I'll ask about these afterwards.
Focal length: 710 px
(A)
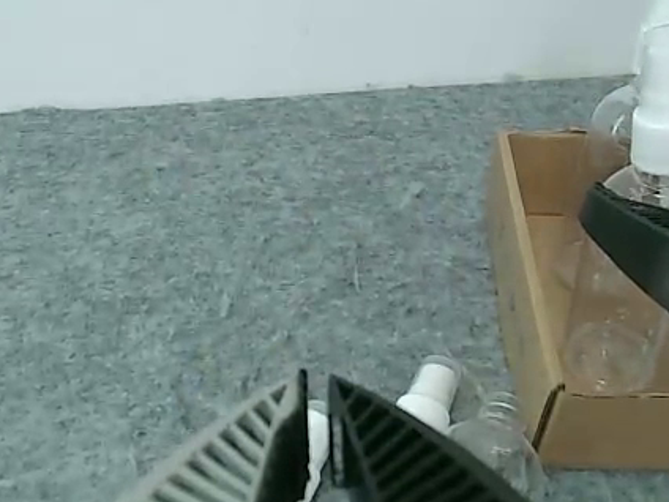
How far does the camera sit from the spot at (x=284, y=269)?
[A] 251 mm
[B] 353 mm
[B] 353 mm
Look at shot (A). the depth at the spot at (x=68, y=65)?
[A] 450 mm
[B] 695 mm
[A] 450 mm
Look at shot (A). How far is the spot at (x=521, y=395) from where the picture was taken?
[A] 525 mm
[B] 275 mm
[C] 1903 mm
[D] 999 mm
[B] 275 mm
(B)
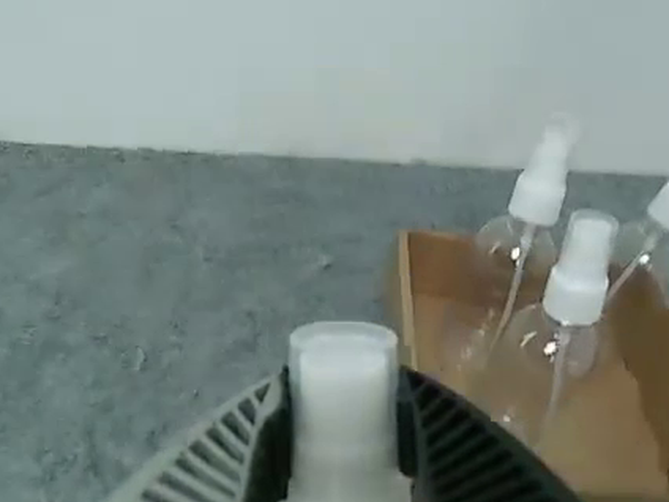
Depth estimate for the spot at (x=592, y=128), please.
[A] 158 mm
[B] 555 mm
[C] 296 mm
[B] 555 mm
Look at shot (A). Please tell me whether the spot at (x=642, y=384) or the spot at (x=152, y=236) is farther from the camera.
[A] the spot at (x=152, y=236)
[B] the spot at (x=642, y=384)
[A] the spot at (x=152, y=236)
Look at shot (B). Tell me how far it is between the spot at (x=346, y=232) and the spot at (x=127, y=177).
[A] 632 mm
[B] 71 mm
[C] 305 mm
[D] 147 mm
[D] 147 mm
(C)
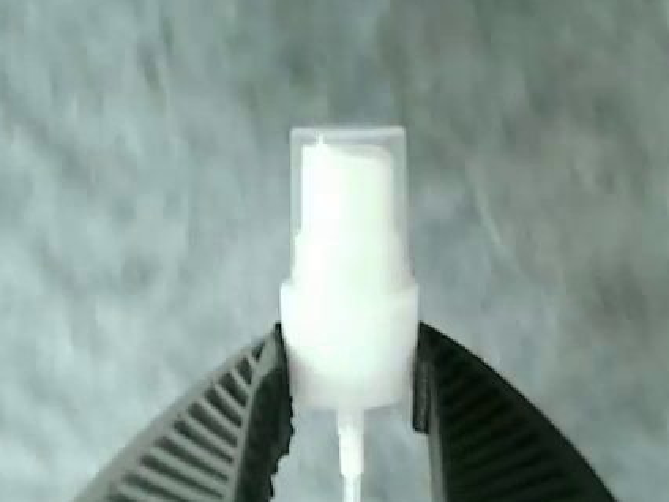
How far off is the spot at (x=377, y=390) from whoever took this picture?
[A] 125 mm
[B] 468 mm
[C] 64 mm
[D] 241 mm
[A] 125 mm
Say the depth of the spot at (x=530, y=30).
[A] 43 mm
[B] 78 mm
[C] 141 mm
[C] 141 mm
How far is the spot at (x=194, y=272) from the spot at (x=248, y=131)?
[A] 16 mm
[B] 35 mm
[B] 35 mm
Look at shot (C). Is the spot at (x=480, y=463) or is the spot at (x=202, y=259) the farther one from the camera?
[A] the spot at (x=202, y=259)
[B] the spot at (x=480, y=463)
[A] the spot at (x=202, y=259)
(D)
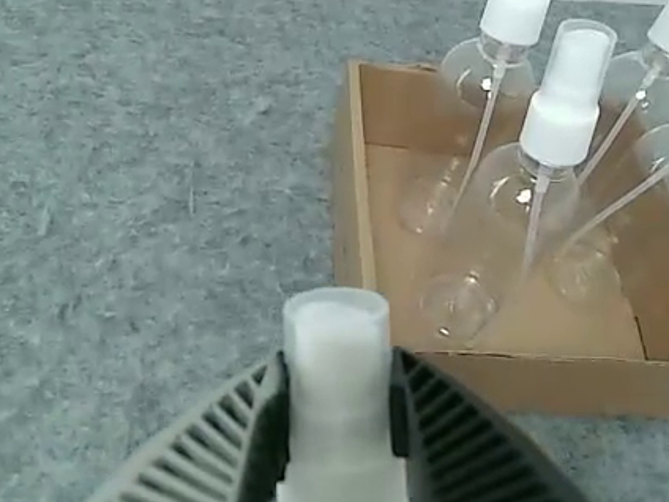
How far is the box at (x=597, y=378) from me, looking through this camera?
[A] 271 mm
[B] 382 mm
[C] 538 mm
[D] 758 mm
[A] 271 mm
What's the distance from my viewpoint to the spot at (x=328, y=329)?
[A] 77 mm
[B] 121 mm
[B] 121 mm
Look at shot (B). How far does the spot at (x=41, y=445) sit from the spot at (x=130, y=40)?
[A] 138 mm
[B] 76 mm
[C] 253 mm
[C] 253 mm
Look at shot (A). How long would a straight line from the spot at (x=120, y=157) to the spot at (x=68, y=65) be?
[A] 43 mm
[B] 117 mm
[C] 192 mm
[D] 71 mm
[D] 71 mm
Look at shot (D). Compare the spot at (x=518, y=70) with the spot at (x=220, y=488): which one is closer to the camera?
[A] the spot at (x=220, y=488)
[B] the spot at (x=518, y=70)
[A] the spot at (x=220, y=488)
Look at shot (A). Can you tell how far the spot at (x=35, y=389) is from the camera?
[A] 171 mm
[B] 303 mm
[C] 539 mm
[B] 303 mm
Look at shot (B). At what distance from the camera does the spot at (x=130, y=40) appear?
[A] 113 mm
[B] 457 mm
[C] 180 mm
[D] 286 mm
[B] 457 mm
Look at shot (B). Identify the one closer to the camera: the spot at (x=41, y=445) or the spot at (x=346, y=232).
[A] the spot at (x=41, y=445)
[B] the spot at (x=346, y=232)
[A] the spot at (x=41, y=445)
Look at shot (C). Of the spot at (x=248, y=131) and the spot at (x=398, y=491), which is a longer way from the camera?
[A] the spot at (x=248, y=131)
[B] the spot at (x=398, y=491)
[B] the spot at (x=398, y=491)
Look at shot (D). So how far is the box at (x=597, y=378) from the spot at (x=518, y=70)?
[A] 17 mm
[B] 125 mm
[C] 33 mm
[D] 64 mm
[B] 125 mm
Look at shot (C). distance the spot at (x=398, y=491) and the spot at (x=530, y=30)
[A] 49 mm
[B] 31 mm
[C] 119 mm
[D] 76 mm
[C] 119 mm
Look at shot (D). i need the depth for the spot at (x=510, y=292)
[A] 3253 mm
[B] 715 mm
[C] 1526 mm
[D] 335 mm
[D] 335 mm
